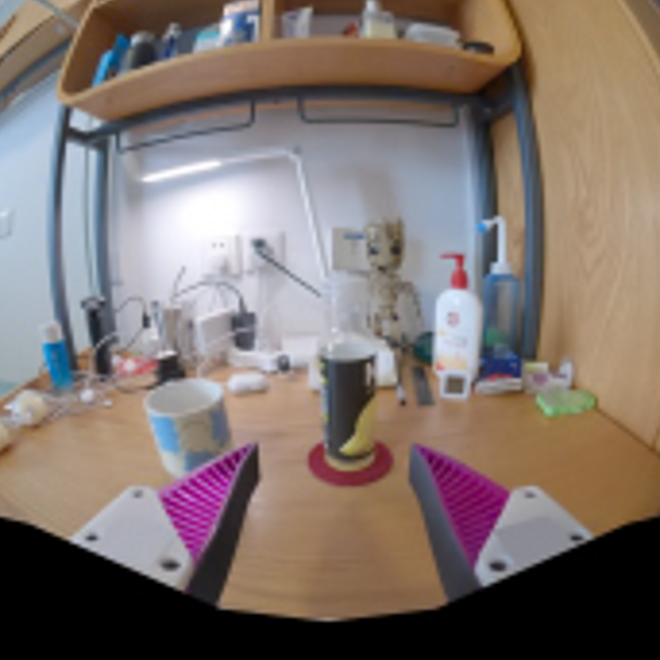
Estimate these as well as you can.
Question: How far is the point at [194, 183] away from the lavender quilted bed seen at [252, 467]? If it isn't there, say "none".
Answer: none

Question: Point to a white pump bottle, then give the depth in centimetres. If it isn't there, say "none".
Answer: [457, 326], 48.1 centimetres

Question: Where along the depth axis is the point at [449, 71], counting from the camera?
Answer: 40.9 centimetres

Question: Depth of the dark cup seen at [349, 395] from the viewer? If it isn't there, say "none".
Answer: 29.9 centimetres

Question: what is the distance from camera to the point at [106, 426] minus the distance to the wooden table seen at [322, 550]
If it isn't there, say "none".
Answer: 16.2 centimetres

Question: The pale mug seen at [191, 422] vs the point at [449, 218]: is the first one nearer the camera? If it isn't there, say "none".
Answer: Yes

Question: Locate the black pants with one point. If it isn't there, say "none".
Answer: none

